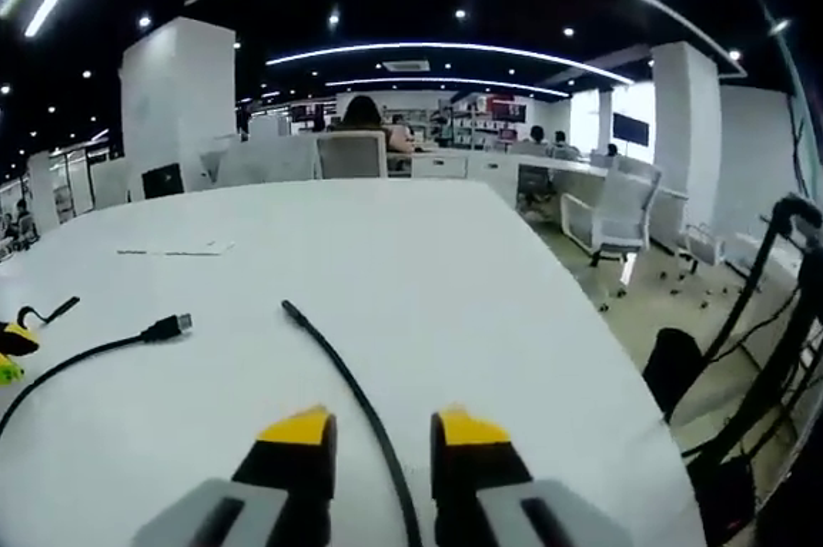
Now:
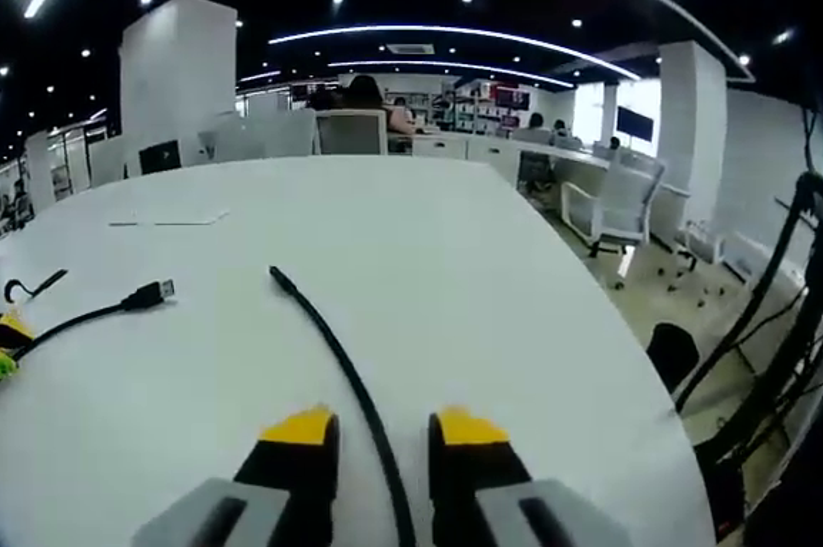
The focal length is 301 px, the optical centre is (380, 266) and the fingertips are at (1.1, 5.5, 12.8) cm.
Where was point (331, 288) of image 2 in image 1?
[339, 317]
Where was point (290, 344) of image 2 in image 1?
[302, 371]
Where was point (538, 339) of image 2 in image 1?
[531, 358]
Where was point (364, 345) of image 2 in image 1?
[370, 368]
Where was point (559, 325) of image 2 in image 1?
[552, 343]
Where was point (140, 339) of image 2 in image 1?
[160, 370]
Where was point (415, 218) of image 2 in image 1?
[416, 244]
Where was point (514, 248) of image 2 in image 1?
[510, 270]
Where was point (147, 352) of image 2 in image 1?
[168, 382]
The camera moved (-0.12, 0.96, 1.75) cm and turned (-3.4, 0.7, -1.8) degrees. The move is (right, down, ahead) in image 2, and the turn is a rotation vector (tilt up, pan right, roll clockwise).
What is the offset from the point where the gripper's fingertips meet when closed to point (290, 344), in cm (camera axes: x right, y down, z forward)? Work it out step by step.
Same point in image 1: (302, 371)
Lens distortion: small
Without the rotation = (302, 371) rotated by (3.4, -0.7, 1.8) degrees = (297, 349)
Disparity in x = 297 − 290 = 7 px, too small to triangulate
Depth ≈ 16.7 cm
Right of the camera ≈ -5.3 cm
Down from the camera ≈ 4.5 cm
Offset = (right, down, depth) − fingertips = (-5.3, 4.5, 16.7) − (1.1, 5.5, 12.8) = (-6.4, -1.0, 3.9) cm
Is that point where the fingertips would close? no
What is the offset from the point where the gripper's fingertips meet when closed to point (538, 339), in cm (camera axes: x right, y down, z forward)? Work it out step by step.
Same point in image 1: (531, 358)
Lens distortion: noticeable, but triangulation still works here
Without the rotation = (531, 358) rotated by (3.4, -0.7, 1.8) degrees = (521, 343)
Disparity in x = 521 − 538 = -17 px
Pixels from centre = 521 − 380 = 141 px
Depth = (focal length × move right − pixels from centre × move ahead) ÷ disparity = (301 × (-0.12) − 141 × 1.75) ÷ (-17) = (-36.12 − 246.75) ÷ (-17) = -282.87 ÷ (-17) = 16.6 cm
Right of the camera ≈ 9.9 cm
Down from the camera ≈ 4.6 cm
Offset = (right, down, depth) − fingertips = (9.9, 4.6, 16.6) − (1.1, 5.5, 12.8) = (8.8, -0.9, 3.8) cm
Is that point where the fingertips would close? no
